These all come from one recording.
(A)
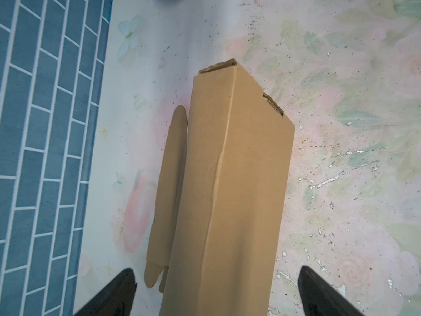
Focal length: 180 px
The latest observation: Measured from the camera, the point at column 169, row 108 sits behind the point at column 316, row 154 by fourteen centimetres.
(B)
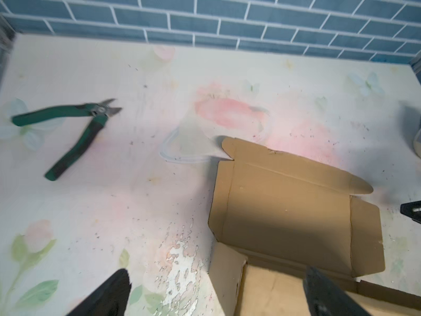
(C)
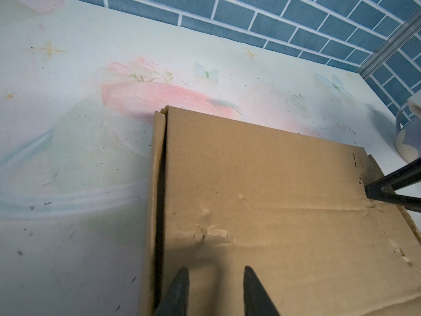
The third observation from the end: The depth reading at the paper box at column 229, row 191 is sixteen centimetres.
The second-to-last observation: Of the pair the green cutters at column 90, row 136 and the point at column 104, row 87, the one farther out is the point at column 104, row 87.
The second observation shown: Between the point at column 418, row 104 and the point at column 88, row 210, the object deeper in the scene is the point at column 418, row 104.
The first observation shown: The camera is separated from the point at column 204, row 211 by fifteen centimetres.
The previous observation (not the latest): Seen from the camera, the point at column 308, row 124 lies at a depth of forty-five centimetres.
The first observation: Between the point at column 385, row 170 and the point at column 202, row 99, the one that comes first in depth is the point at column 202, row 99.
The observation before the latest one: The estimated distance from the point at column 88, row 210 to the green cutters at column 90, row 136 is thirteen centimetres.
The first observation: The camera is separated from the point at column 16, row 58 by forty-one centimetres.
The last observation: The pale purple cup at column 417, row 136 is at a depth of thirty-six centimetres.
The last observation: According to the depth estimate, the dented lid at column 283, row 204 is fifteen centimetres from the camera.
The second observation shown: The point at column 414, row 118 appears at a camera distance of fifty-one centimetres.
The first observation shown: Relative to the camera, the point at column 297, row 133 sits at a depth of twenty-nine centimetres.
